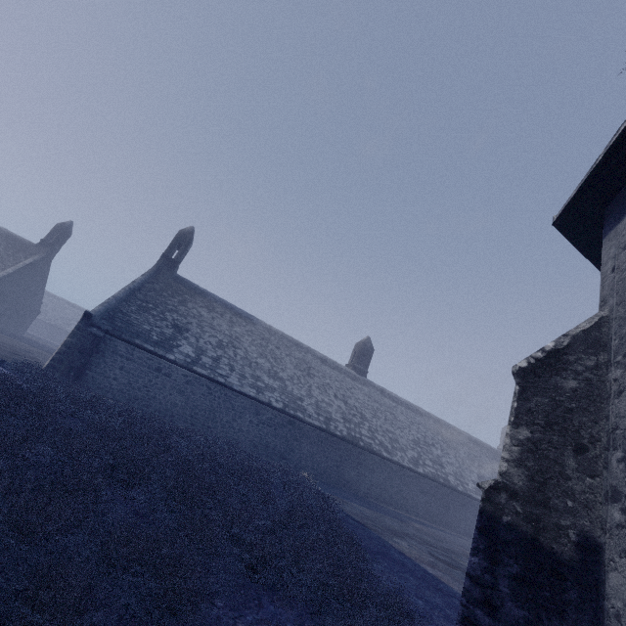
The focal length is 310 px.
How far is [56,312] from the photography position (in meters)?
67.8

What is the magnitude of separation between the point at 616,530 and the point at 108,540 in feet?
17.1

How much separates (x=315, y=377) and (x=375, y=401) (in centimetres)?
689

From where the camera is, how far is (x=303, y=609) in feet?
12.7

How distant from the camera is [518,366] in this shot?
5.02m

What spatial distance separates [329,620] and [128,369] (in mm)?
16110

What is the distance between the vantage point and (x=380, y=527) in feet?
39.2

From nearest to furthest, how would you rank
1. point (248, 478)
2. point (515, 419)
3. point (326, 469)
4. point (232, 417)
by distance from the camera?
1. point (515, 419)
2. point (248, 478)
3. point (232, 417)
4. point (326, 469)

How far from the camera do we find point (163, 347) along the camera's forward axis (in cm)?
1733

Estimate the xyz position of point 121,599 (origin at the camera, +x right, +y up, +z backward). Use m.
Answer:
(-1.45, -2.17, -2.37)

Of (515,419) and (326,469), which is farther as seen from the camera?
(326,469)

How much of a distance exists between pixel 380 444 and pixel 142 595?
22110mm

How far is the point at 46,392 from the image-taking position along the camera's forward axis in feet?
25.5

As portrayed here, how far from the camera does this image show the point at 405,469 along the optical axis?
892 inches

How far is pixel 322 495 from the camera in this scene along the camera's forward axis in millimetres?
10570

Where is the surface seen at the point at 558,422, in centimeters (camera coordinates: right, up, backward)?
(341, -151, -434)

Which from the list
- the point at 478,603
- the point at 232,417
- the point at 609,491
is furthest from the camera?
the point at 232,417

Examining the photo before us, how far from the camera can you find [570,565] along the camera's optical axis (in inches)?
141

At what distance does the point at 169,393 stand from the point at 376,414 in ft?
54.0

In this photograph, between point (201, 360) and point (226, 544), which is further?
point (201, 360)

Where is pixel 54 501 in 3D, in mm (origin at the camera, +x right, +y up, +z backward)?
(-2612, -1901, -3160)

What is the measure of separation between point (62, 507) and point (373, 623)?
3558 millimetres

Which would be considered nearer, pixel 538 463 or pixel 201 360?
pixel 538 463
